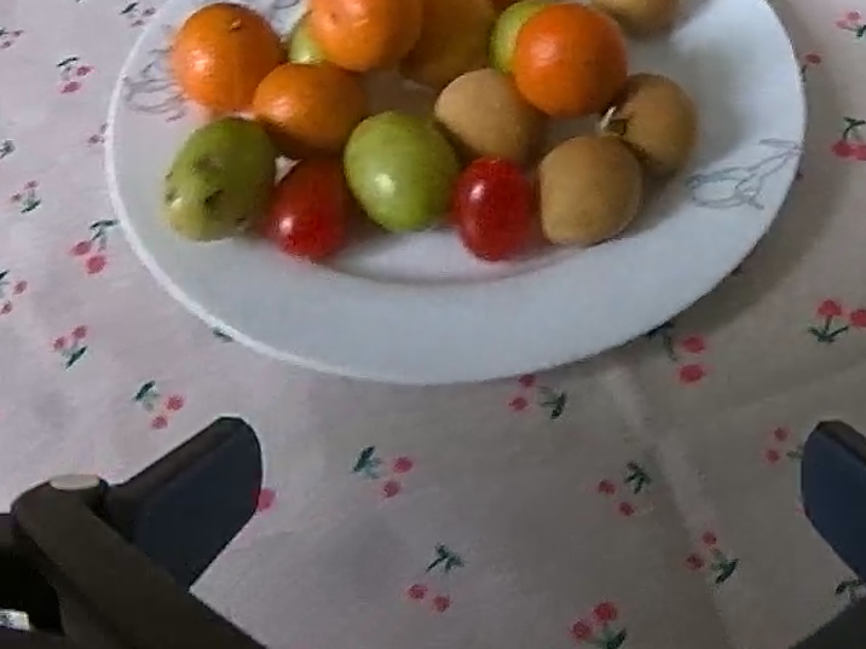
(1) How far are the kiwi located at (586, 178) and the tangerine located at (572, 58) from each other?
Solution: Roughly 3.0 cm.
(2) Measure the width of the kiwi located at (586, 178) from the image.
Solution: Roughly 2.6 cm.
(3) How wide is the tangerine located at (572, 58), for grasping purposes?
Solution: Roughly 2.9 cm.
(4) Using depth, how far is the round orange fruit located at (229, 47) from the white plate located at (404, 309)?
Solution: Roughly 9.6 cm.
(5) camera to the round orange fruit located at (229, 47) distance pls
Solution: Roughly 24.7 cm.
